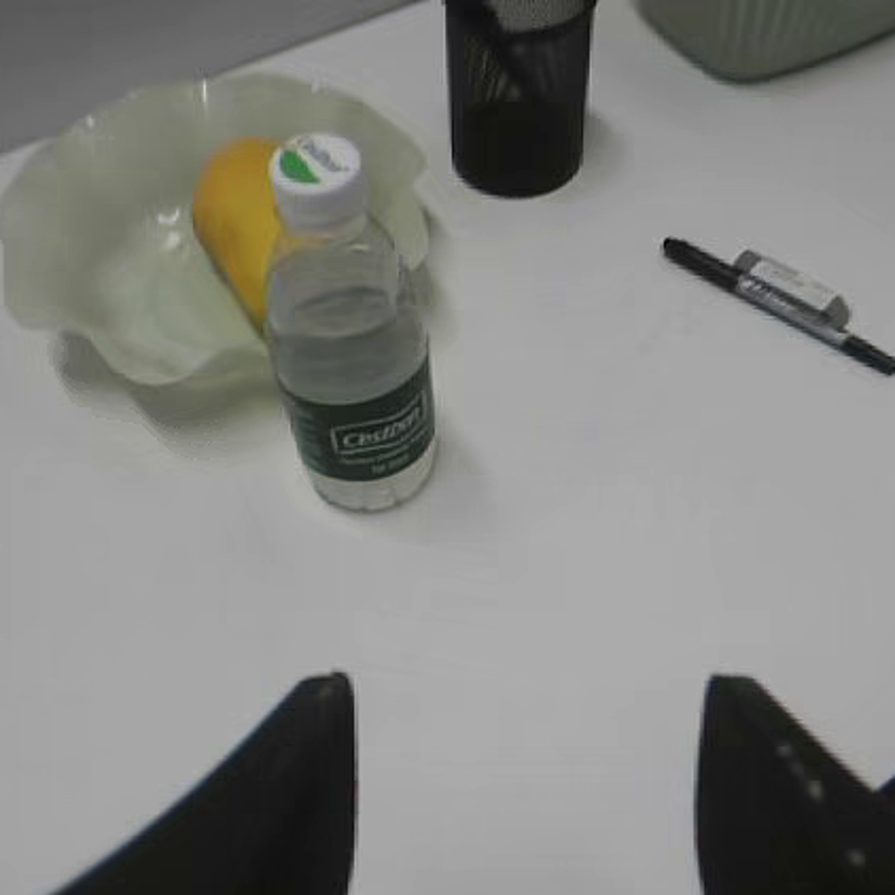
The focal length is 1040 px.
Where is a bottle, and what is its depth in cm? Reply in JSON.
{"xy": [344, 329], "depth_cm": 38.8}
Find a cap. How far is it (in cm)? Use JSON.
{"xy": [317, 168], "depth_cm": 35.1}
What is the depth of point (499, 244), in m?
0.58
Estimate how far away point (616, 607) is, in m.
0.44
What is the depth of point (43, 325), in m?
0.48
